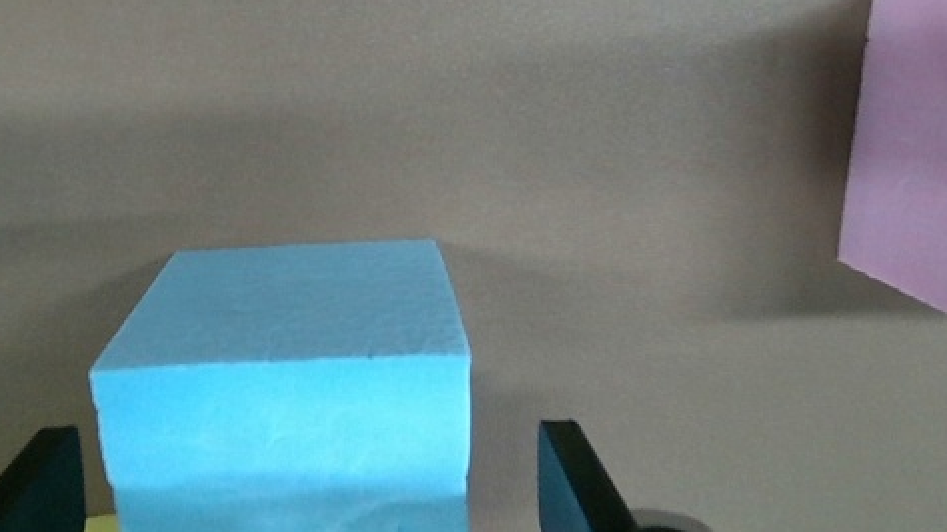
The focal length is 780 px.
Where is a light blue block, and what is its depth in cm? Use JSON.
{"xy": [288, 443], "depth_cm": 11.6}
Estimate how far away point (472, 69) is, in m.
0.167
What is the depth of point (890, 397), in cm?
18.2
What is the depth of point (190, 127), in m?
0.169
